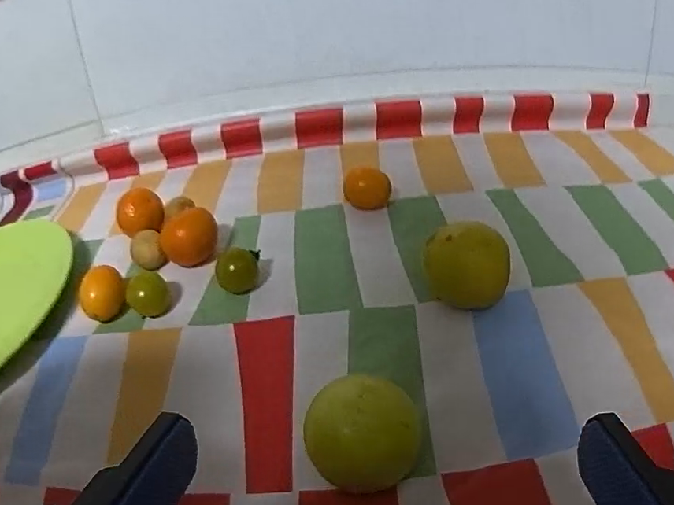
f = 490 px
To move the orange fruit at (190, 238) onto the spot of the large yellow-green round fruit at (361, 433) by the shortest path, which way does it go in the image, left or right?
right
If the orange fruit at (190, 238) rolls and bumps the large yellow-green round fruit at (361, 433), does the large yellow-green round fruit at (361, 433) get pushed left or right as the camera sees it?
right
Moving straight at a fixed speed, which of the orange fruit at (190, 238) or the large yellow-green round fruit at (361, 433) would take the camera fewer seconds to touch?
the large yellow-green round fruit
